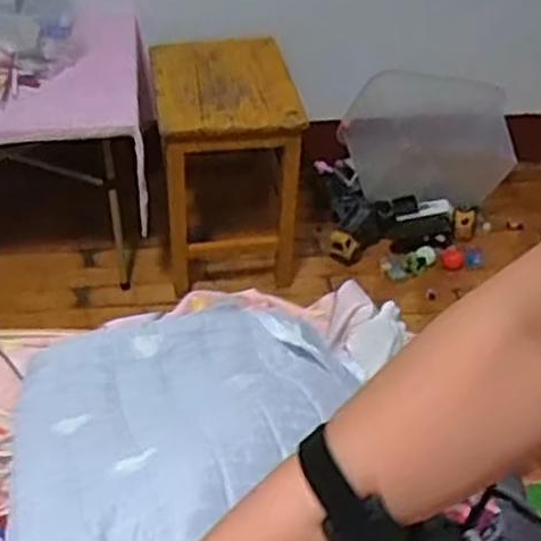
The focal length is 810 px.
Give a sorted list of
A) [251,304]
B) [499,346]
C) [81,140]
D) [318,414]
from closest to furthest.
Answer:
[499,346] → [318,414] → [251,304] → [81,140]

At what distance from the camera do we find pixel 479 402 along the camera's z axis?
0.400 metres

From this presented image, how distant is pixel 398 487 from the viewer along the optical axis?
0.414 m

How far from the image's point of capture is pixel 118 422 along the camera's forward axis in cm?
86.2

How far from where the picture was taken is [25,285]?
1.871 meters

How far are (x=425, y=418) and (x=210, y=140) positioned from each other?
1315mm

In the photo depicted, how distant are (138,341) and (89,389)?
0.104 metres

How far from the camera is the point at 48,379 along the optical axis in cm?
97.3

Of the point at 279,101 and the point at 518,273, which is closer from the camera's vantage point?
the point at 518,273

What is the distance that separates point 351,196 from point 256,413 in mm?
1344

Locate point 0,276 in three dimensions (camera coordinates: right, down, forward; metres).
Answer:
(-0.619, 0.014, 1.839)

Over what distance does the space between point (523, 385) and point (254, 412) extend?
46.1cm

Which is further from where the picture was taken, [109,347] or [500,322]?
[109,347]

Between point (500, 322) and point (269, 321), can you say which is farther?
point (269, 321)

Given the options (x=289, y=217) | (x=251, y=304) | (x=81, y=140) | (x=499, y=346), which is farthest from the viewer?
(x=289, y=217)

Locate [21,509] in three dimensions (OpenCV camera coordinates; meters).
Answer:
(-0.224, 0.215, 0.718)

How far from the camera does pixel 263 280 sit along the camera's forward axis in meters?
2.026

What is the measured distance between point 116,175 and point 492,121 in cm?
105.6

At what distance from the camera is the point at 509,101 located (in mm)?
2192

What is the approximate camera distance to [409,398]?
0.412m

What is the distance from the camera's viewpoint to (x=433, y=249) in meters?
2.033

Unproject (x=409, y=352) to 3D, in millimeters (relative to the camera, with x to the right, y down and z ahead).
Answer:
(72, 43, 423)

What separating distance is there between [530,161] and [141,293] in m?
1.118
